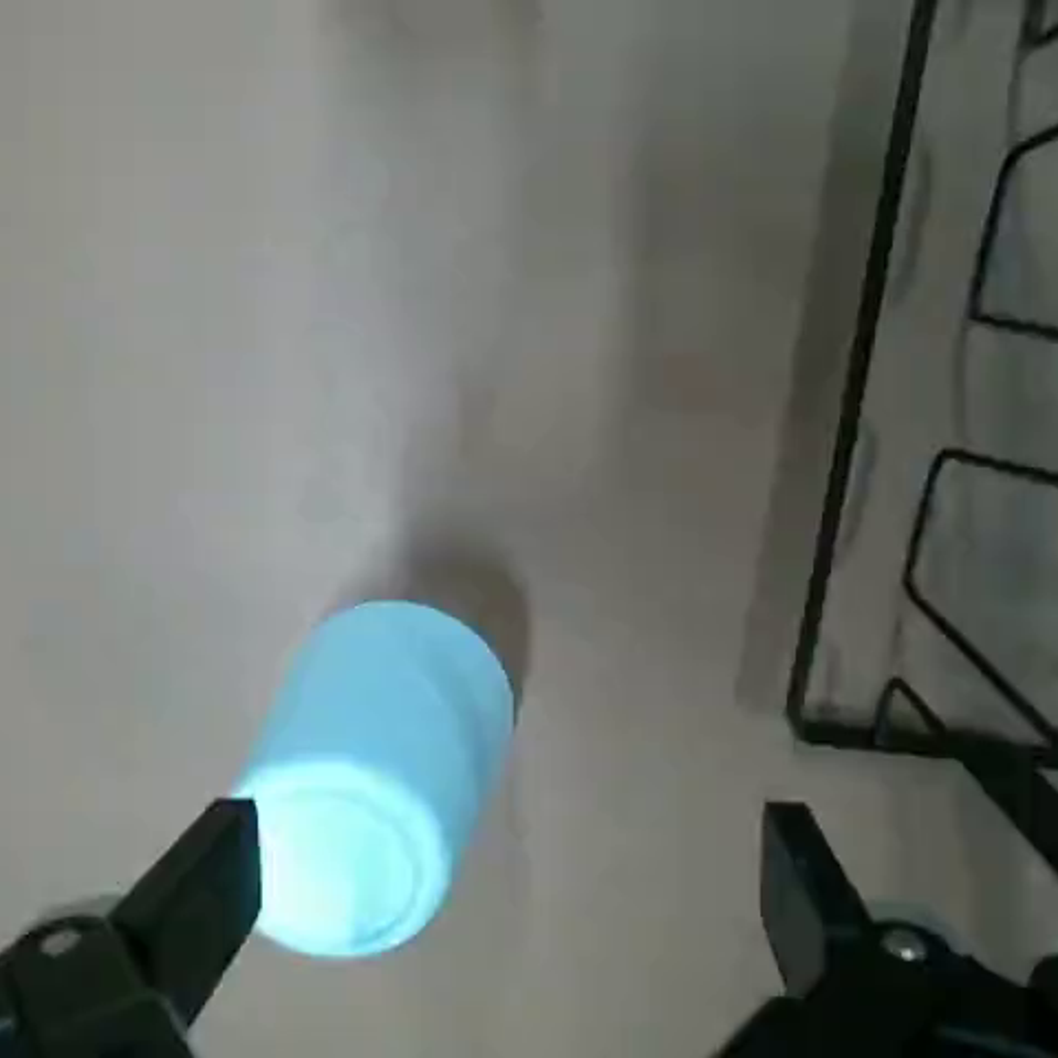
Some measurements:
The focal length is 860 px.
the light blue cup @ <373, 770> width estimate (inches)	2
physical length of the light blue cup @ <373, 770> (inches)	4
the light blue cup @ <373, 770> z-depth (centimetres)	19
